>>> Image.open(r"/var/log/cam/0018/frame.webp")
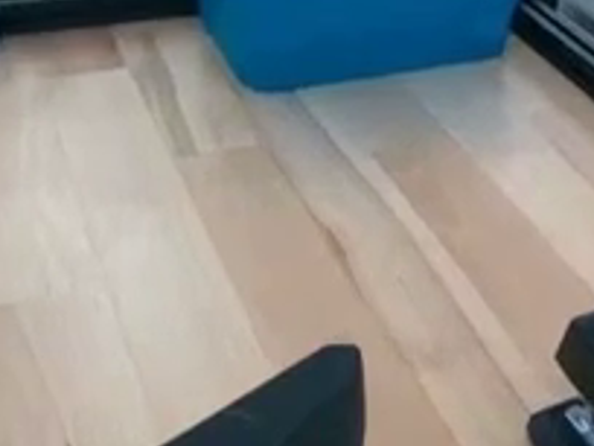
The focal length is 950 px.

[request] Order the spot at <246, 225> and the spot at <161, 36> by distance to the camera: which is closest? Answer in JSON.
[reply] {"estimate": "spot at <246, 225>"}
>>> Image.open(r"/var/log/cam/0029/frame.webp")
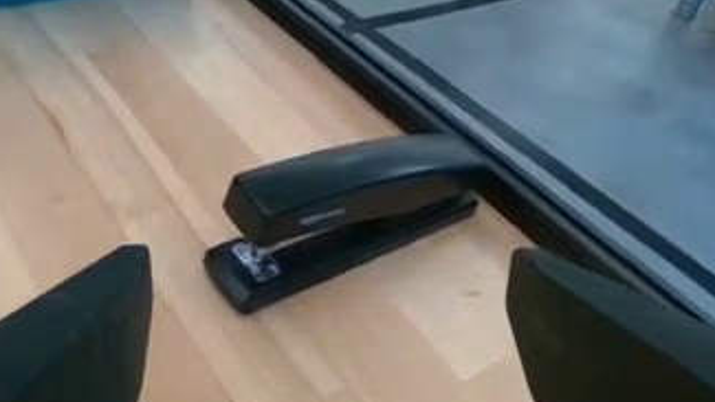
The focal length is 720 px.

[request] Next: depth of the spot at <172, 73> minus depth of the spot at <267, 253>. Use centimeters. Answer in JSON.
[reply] {"estimate_cm": 12.1}
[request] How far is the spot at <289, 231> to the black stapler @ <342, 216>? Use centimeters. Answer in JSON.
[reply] {"estimate_cm": 3.0}
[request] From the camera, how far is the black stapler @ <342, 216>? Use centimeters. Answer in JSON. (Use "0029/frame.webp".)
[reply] {"estimate_cm": 33.1}
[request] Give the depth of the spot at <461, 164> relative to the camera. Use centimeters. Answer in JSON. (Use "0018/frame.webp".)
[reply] {"estimate_cm": 48.9}
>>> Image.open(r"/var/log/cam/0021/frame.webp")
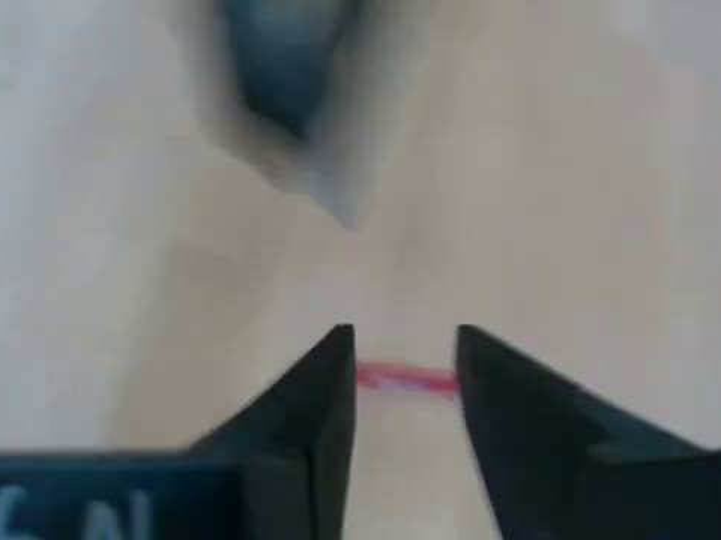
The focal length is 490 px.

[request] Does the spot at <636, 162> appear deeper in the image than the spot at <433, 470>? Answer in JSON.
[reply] {"estimate": true}
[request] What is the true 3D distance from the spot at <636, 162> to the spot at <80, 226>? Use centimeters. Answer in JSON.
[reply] {"estimate_cm": 25.9}
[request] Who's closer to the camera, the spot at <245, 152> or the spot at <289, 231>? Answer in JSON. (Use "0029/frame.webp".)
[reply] {"estimate": "spot at <289, 231>"}
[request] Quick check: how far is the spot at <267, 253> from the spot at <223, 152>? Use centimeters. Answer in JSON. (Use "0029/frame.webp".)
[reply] {"estimate_cm": 9.6}
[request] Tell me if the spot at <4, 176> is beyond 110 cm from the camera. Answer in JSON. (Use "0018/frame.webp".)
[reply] {"estimate": false}
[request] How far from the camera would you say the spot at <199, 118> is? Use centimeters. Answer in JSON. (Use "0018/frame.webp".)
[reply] {"estimate_cm": 53.1}
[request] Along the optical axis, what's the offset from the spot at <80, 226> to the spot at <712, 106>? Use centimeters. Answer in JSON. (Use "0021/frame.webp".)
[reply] {"estimate_cm": 3.9}
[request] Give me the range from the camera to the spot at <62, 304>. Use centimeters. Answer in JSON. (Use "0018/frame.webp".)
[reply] {"estimate_cm": 41.2}
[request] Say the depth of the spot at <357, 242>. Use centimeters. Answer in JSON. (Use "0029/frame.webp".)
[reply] {"estimate_cm": 35.8}
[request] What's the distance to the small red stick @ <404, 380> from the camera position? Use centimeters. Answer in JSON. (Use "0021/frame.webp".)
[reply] {"estimate_cm": 19.9}
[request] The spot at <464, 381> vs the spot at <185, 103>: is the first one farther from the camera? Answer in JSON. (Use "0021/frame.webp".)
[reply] {"estimate": false}
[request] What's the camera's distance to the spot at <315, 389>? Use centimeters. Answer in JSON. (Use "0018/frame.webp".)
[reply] {"estimate_cm": 9.4}
